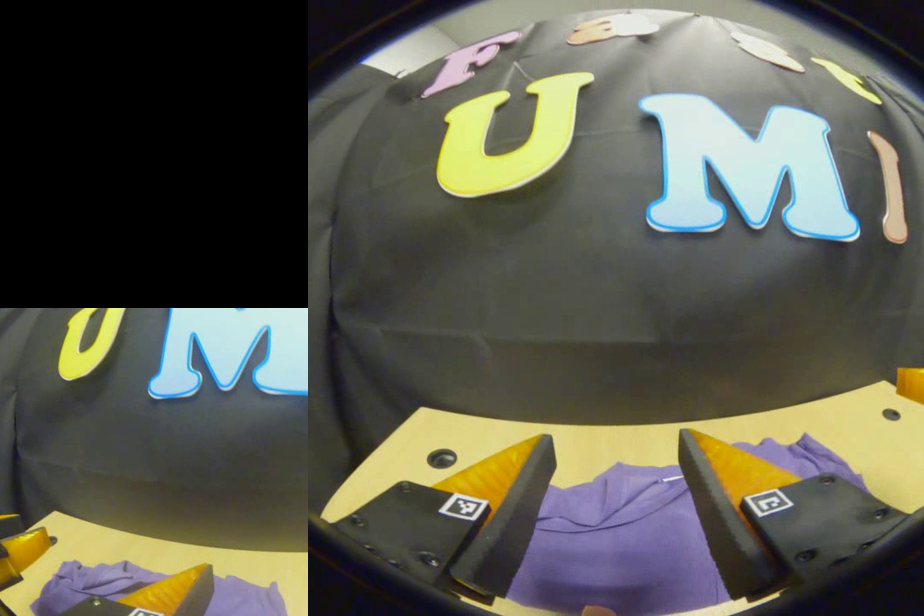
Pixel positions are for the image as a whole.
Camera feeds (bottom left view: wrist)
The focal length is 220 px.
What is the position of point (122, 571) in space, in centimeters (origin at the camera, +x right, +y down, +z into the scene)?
(-8.6, 23.2, 38.7)

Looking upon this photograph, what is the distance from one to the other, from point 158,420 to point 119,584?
1.158 feet

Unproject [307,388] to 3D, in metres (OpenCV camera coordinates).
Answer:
(0.204, -0.125, 0.238)

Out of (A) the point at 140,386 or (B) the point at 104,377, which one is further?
(B) the point at 104,377

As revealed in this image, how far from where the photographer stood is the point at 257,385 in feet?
0.936

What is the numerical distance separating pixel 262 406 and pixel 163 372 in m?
0.200

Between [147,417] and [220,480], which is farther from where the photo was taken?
[147,417]

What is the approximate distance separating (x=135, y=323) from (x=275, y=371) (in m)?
0.342

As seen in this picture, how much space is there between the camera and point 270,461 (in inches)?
12.22

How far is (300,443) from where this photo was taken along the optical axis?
0.276m

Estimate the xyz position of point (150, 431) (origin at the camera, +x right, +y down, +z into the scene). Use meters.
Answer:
(-0.009, -0.064, 0.423)

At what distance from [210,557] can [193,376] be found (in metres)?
0.396

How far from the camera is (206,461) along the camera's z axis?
37.2cm

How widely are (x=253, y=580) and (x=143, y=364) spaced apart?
1.667ft

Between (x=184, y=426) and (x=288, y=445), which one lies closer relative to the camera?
(x=288, y=445)

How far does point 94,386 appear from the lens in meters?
0.497

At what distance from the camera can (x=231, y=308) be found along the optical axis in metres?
0.280

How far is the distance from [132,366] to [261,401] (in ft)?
0.918

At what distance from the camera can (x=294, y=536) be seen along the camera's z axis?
1.091 feet

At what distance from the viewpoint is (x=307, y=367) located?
0.229 m

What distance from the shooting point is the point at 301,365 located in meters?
0.234

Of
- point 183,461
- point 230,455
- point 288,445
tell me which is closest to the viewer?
point 288,445

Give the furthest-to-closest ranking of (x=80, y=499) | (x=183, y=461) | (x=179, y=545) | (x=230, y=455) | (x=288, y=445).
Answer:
(x=80, y=499) → (x=179, y=545) → (x=183, y=461) → (x=230, y=455) → (x=288, y=445)
